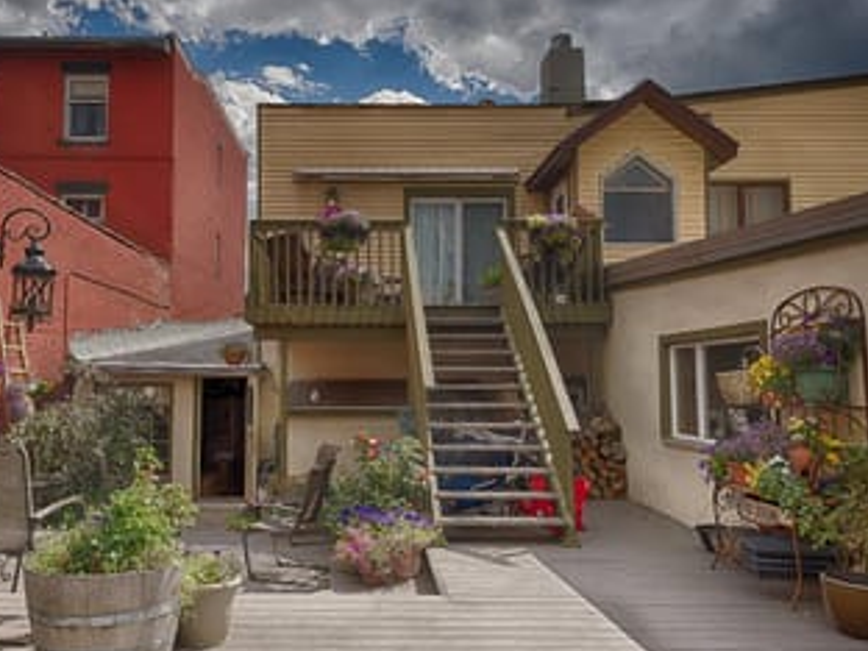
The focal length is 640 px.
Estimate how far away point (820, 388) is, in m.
4.664
